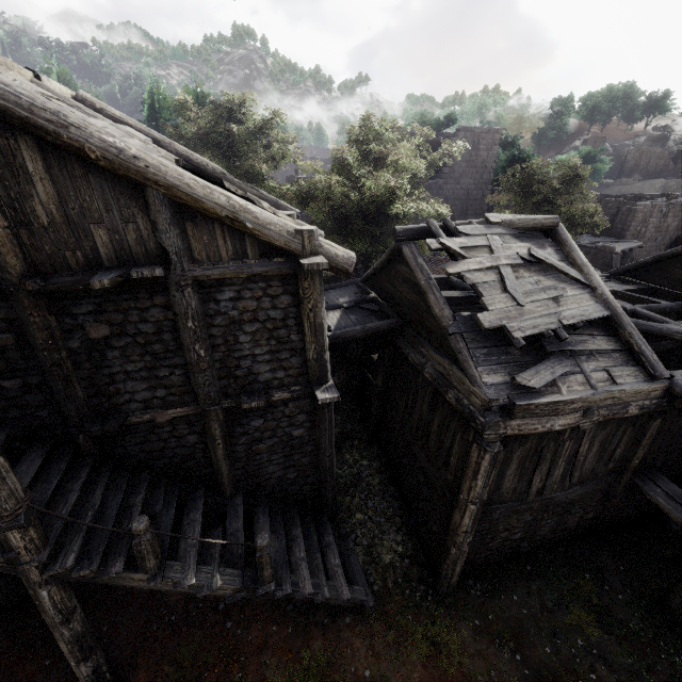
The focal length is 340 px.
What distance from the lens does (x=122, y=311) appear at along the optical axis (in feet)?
20.3

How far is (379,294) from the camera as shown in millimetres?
12469

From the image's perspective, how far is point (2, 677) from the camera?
7047 mm

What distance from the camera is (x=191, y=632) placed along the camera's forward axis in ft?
25.7

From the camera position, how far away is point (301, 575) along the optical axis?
7781 millimetres

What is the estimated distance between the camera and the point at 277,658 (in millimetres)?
7594

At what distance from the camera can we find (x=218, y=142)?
62.7ft

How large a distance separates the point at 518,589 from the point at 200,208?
38.1 feet

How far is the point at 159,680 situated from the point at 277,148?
2174cm

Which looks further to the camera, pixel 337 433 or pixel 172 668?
pixel 337 433

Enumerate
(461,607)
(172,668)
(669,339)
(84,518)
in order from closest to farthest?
(84,518) → (172,668) → (461,607) → (669,339)

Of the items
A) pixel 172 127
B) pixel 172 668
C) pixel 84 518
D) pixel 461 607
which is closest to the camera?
pixel 84 518

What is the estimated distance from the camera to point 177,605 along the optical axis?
8242 millimetres

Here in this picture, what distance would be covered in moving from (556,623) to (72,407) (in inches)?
469

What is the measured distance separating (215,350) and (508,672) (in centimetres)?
949

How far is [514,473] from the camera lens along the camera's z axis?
796cm

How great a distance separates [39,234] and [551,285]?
35.0ft

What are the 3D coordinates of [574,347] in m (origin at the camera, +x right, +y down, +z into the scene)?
(5.56, 0.16, 8.10)

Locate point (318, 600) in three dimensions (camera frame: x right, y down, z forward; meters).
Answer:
(-0.51, 5.83, 7.66)

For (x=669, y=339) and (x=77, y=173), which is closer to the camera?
(x=77, y=173)

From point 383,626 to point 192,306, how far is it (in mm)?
8532

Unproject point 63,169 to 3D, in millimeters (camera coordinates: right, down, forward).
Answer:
(-4191, -2582, 5148)

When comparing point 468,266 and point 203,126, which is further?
point 203,126
